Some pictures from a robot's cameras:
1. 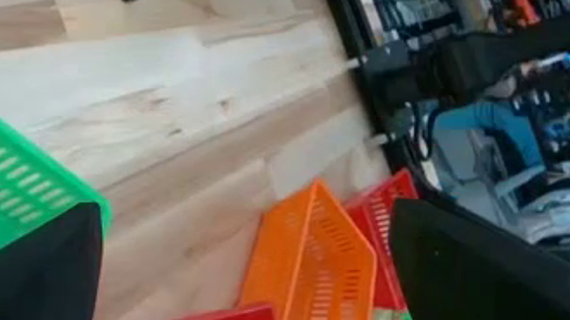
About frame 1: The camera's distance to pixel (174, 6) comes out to 18.3 inches.
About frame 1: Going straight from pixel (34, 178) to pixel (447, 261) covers 8.8 inches.
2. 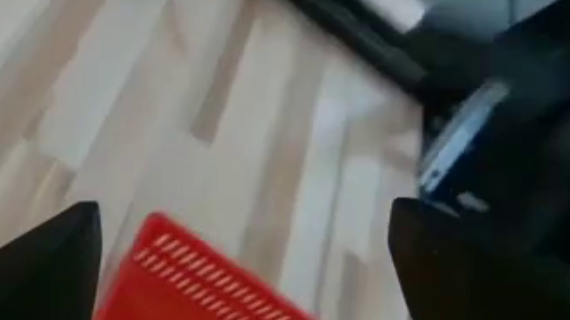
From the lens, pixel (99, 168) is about 14.9 inches away.
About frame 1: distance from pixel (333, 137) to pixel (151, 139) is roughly 12.3 inches
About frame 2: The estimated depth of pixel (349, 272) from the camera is 19.5 inches.
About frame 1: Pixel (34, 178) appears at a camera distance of 10.2 inches.
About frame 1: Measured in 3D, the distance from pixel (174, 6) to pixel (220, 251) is 8.2 inches.
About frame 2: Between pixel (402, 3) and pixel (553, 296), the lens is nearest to pixel (553, 296).
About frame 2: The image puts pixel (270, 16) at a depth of 22.4 inches.
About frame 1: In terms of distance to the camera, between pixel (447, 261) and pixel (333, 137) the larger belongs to pixel (333, 137).
